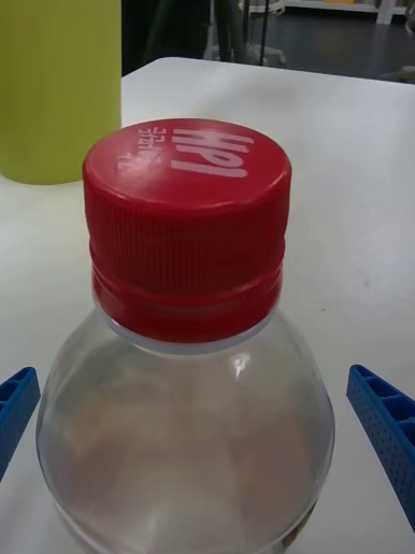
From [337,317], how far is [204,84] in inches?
24.06

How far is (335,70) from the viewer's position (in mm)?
3598

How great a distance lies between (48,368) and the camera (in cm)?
28.6

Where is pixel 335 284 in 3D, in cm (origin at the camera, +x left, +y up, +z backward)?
(-10.9, -0.6, -36.3)

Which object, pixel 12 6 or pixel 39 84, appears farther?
pixel 39 84

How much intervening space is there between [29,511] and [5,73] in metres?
0.37

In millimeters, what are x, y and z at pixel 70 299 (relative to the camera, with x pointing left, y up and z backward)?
(110, -18, -337)

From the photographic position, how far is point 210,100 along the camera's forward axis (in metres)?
0.72

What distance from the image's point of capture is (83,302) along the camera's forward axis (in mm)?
335

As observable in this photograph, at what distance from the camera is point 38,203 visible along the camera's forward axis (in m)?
0.45

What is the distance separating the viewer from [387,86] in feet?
2.62

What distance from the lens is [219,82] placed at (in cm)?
80.0

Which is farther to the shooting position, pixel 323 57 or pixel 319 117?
pixel 323 57

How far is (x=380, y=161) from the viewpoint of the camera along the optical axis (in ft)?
1.80

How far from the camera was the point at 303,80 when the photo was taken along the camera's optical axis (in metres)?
0.82

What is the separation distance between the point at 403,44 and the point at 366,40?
1.296 ft

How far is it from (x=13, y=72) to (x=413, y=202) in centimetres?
43.8

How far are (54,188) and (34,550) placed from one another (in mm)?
364

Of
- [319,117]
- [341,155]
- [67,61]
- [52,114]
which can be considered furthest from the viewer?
[319,117]

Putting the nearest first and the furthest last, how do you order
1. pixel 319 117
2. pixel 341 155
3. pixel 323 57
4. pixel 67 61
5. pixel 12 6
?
1. pixel 12 6
2. pixel 67 61
3. pixel 341 155
4. pixel 319 117
5. pixel 323 57

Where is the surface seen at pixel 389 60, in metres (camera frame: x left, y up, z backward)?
(-1.697, 2.012, -3.861)

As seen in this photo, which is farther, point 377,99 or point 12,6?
point 377,99

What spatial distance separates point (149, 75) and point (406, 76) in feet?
10.44
